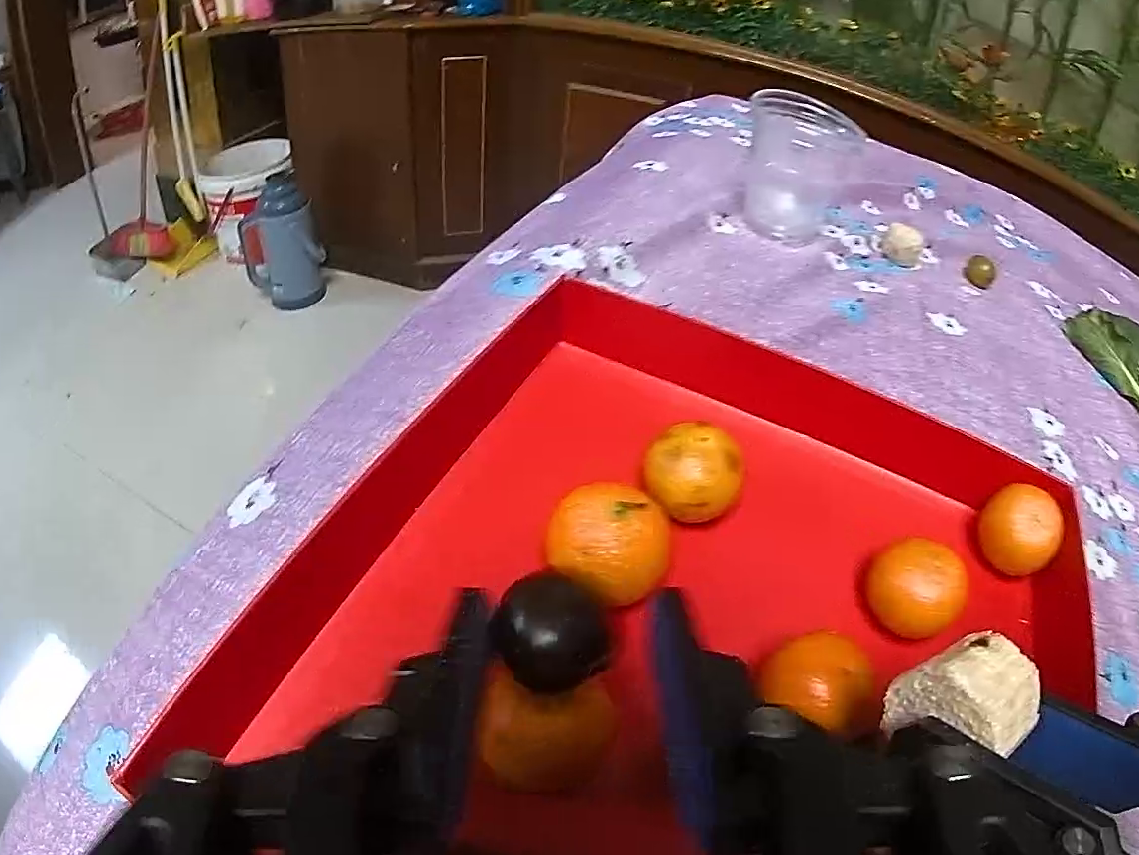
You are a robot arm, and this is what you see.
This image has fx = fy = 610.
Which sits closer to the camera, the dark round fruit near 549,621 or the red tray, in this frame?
dark round fruit

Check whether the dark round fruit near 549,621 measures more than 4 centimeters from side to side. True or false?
false

